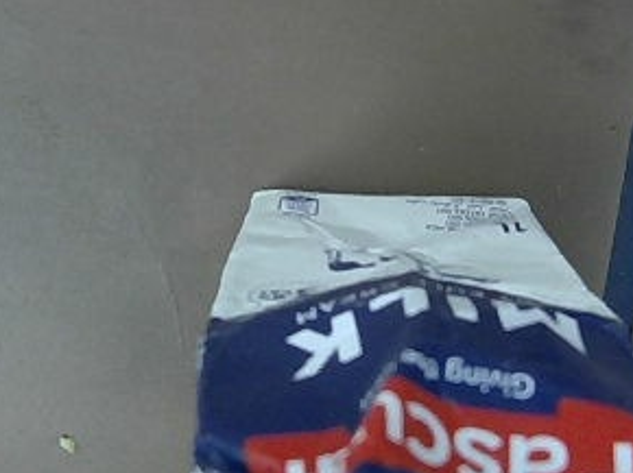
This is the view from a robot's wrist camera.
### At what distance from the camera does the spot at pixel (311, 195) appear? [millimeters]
257 millimeters

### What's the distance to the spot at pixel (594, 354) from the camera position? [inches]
5.6 inches

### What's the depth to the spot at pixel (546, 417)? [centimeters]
12.4 centimeters

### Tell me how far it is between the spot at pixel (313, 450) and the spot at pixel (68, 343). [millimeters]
181 millimeters

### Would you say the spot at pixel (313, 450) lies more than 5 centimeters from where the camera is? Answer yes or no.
yes

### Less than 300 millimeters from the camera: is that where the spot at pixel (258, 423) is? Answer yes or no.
yes

